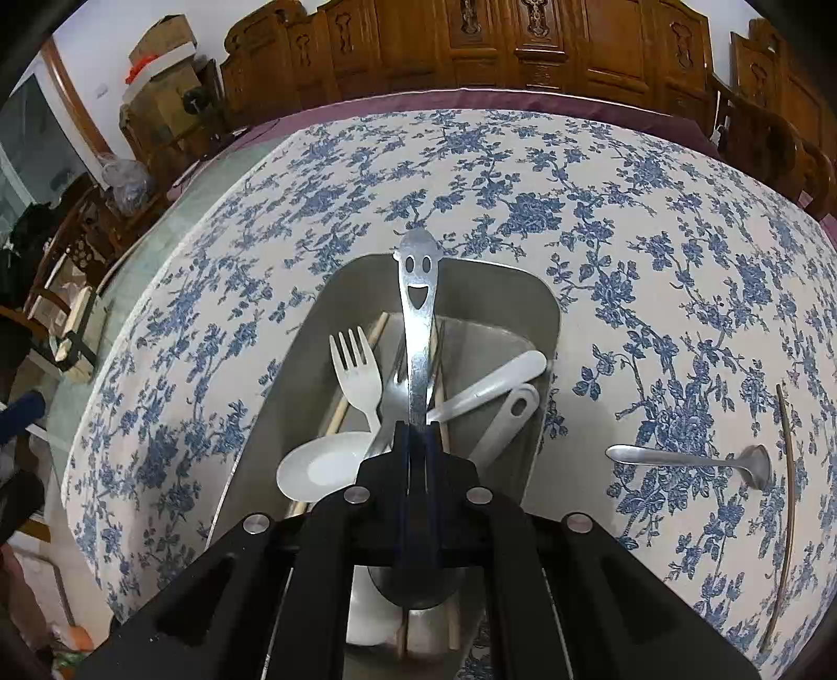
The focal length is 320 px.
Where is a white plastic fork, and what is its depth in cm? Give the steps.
Position in the image: (359, 378)
Opposite edges: (341, 388), (380, 376)
Size in pixels = sqrt((380 - 341)^2 + (388 - 376)^2) = 41 px
True size: about 2.4 cm
Distance from the camera = focal length * true size / size in pixels = 320 * 2.4 / 41 = 18.7 cm
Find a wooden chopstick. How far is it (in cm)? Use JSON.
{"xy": [338, 416], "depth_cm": 18.5}
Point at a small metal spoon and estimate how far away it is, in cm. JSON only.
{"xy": [634, 456], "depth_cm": 14.0}
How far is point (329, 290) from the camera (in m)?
0.17
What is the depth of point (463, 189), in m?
0.28
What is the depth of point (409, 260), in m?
0.13
